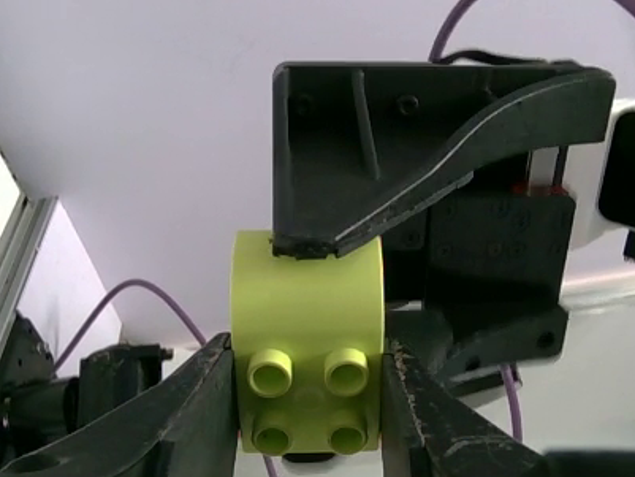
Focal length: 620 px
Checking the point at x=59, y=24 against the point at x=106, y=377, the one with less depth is the point at x=106, y=377.
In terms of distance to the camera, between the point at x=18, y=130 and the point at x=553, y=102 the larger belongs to the point at x=18, y=130.
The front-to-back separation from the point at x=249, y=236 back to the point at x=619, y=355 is 0.932m.
